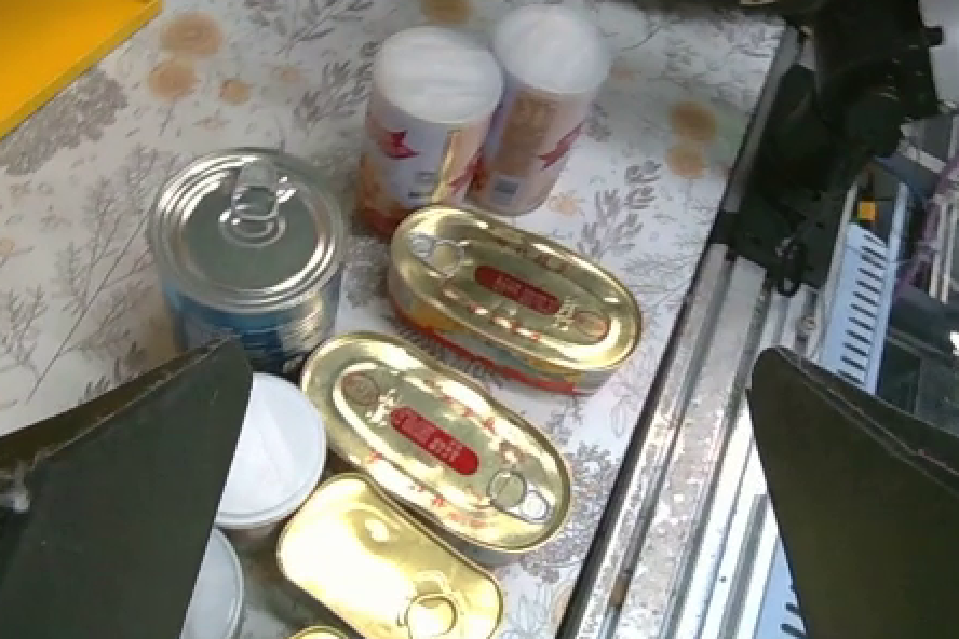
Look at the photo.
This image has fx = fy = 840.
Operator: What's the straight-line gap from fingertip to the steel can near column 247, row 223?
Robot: 0.25 m
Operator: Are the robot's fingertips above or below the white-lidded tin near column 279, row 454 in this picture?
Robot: above
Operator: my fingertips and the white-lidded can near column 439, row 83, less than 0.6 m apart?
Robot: yes
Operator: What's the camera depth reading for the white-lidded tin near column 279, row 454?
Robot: 0.36 m
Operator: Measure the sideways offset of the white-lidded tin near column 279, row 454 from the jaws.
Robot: left by 0.09 m
